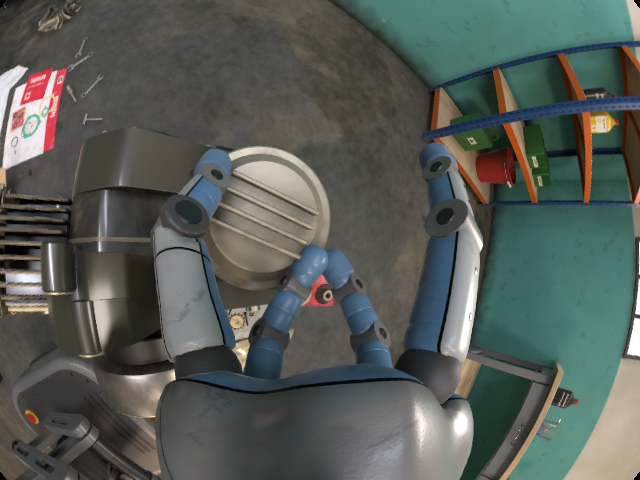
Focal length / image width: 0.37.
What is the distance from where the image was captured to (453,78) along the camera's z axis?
1069mm

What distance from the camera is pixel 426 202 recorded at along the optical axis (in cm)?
121.4

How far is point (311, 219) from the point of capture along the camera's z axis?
124mm

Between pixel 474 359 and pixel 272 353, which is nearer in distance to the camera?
pixel 272 353

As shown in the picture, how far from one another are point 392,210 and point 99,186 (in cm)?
107.7

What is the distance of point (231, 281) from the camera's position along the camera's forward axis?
0.378 feet

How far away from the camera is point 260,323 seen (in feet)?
0.34

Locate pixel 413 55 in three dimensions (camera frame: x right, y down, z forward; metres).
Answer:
(0.554, -1.093, 1.035)

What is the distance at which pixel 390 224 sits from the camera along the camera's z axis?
106.1 centimetres

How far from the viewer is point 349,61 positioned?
0.91 m

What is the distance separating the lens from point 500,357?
1.30 m

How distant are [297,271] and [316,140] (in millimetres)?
820

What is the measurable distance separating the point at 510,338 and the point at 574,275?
73.3 centimetres

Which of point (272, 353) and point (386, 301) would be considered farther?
point (386, 301)

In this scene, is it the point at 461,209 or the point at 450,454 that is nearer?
the point at 450,454

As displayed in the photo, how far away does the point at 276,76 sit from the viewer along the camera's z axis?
2.407ft

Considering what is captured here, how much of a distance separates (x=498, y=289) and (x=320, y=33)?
2.20 m

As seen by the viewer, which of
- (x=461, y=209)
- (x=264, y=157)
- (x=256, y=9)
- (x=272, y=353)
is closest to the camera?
(x=461, y=209)

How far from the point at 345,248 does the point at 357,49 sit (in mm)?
1005

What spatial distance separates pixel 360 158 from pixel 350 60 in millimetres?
518

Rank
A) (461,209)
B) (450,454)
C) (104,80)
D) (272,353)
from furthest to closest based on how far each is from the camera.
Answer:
(104,80)
(272,353)
(461,209)
(450,454)

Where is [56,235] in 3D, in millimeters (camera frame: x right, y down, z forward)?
(-187, -3, 93)

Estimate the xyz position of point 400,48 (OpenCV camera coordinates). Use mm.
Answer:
(472, -1122, 1021)
